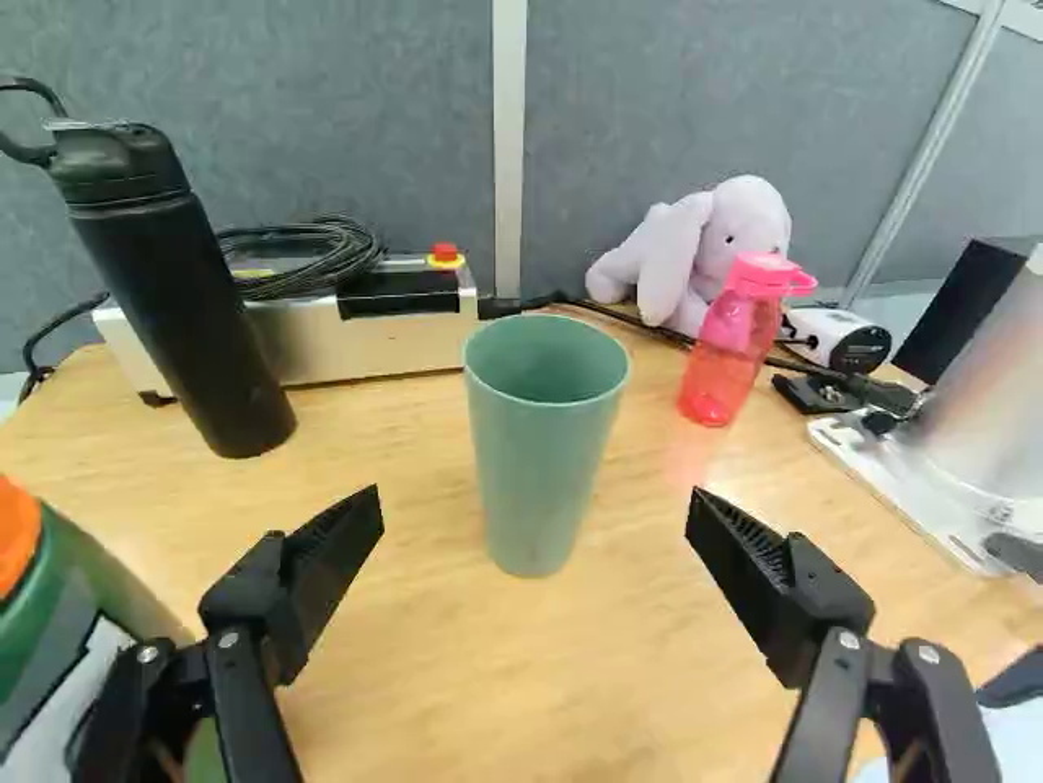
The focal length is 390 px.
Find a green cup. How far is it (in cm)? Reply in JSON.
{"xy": [546, 424], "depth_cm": 17.6}
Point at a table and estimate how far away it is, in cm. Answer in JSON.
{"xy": [491, 703], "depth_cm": 22.0}
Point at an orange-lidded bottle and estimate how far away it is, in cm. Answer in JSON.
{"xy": [96, 592], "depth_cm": 9.8}
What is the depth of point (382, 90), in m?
0.455
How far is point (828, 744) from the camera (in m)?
0.079
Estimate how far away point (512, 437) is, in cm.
18.7
